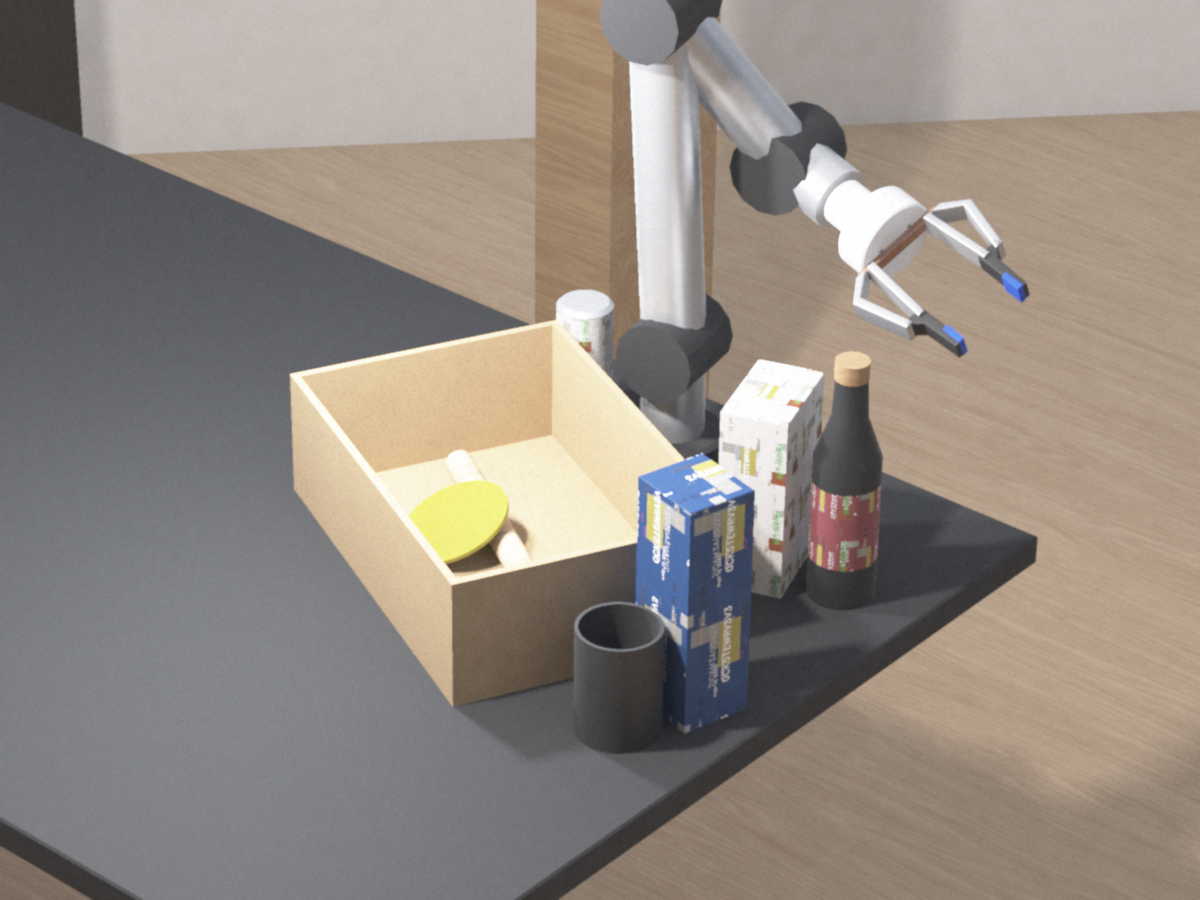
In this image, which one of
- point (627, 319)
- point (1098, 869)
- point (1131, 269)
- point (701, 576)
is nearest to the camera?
point (701, 576)

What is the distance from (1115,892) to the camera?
4.20 m

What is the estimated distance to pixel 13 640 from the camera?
123.42 inches

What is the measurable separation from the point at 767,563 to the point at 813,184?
34.1cm

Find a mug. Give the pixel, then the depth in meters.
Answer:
(618, 677), 2.964 meters

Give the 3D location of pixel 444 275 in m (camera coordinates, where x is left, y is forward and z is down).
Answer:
(0.231, 5.481, -0.259)

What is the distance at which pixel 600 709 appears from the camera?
2983mm

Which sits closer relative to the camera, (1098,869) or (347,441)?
(347,441)

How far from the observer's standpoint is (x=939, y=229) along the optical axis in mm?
3214

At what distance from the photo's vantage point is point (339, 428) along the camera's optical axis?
321.2 centimetres

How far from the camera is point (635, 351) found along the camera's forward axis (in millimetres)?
3318

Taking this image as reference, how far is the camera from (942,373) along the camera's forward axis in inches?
206.35

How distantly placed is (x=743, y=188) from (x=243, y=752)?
2.306ft

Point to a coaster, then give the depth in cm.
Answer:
(461, 518), 325.6 cm

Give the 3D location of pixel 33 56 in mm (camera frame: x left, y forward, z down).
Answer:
(738, 4806, -513)

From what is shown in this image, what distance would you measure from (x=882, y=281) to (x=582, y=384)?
0.31m

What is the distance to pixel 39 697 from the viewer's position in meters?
3.06

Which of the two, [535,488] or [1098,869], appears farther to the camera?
[1098,869]

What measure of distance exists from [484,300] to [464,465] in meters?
2.09
